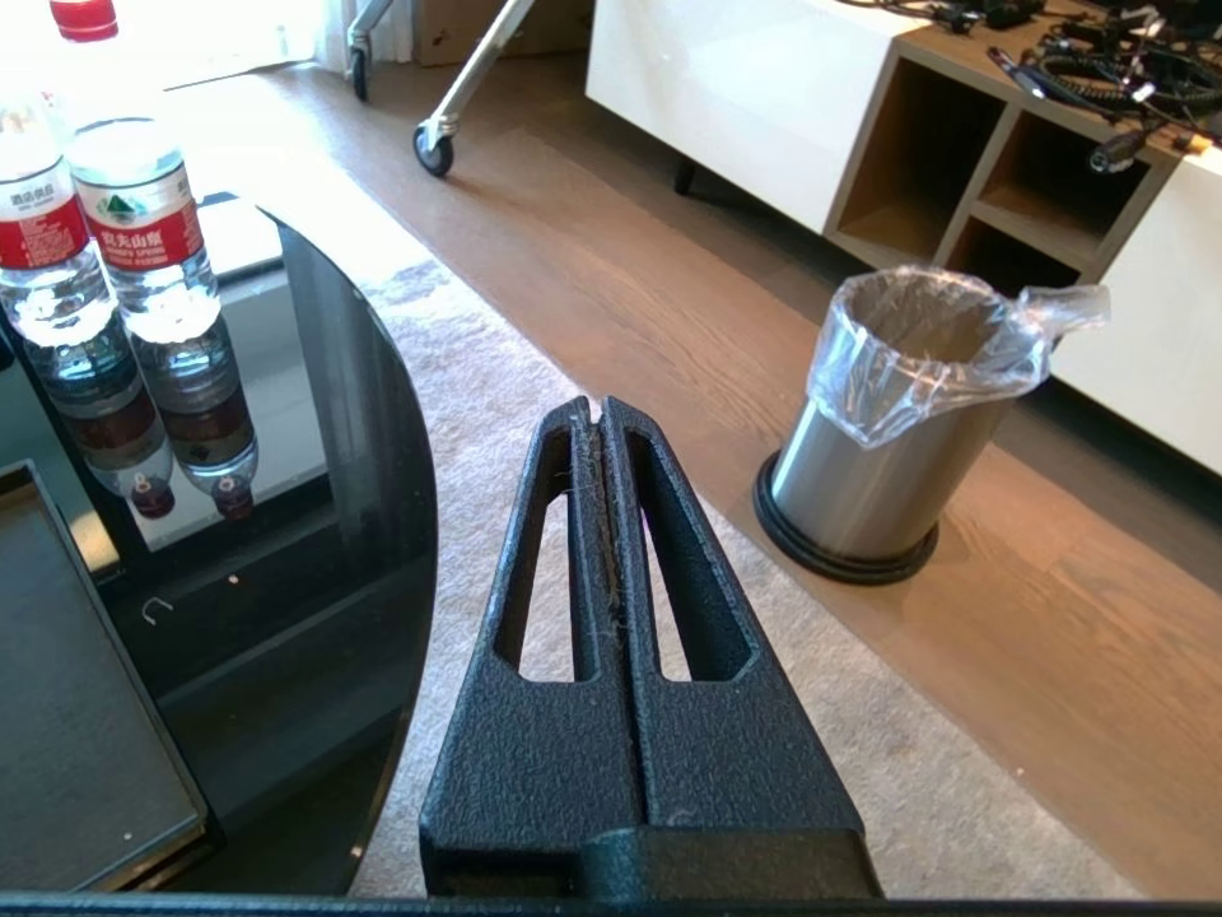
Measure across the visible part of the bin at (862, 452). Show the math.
Actual size ≈ 37.3 cm
Endpoints: (788, 554), (986, 284)
Apparent size = sqrt((986 - 788)^2 + (554 - 284)^2) = 335 px
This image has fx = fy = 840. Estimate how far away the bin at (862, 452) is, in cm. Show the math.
Distance from the camera = focal length * actual size / apparent size = 840 * 37.3 / 335 = 93.5 cm
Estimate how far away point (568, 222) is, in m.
1.540
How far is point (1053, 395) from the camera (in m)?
1.259
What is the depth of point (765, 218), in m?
1.588
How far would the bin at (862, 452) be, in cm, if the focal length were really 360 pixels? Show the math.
Distance from the camera = focal length * actual size / apparent size = 360 * 37.3 / 335 = 40.1 cm
